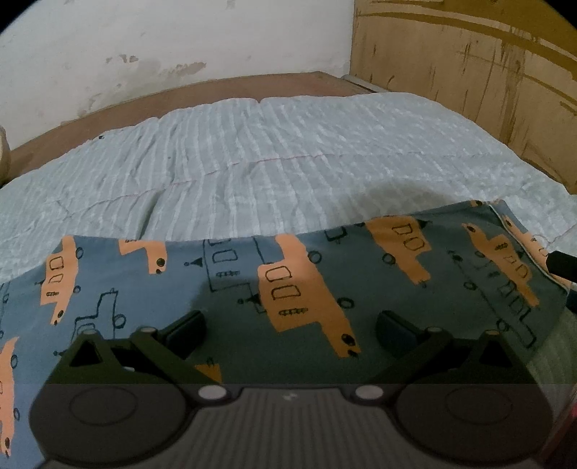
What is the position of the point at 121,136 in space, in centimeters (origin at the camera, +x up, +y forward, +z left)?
(21.9, 40.5, 32.7)

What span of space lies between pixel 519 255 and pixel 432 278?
110 mm

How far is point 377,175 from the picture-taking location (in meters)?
0.281

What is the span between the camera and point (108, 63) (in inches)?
31.50

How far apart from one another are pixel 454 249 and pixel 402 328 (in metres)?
0.110

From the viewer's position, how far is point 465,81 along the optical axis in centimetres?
57.0

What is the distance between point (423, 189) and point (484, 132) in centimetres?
36.9

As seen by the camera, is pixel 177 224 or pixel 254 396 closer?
pixel 254 396

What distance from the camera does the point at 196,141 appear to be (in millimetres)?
343

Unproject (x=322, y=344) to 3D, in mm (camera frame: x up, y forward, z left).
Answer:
(-51, 137, -17)

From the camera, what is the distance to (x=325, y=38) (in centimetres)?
103.1

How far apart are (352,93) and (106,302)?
899 mm

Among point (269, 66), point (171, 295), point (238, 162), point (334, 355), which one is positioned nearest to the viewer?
point (334, 355)

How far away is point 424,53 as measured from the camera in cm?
67.2

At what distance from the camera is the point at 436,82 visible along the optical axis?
2.263 feet

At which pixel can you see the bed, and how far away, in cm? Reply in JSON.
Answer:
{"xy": [288, 162], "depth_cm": 29.3}

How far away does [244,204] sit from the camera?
0.240m

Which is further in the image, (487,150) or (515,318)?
(487,150)
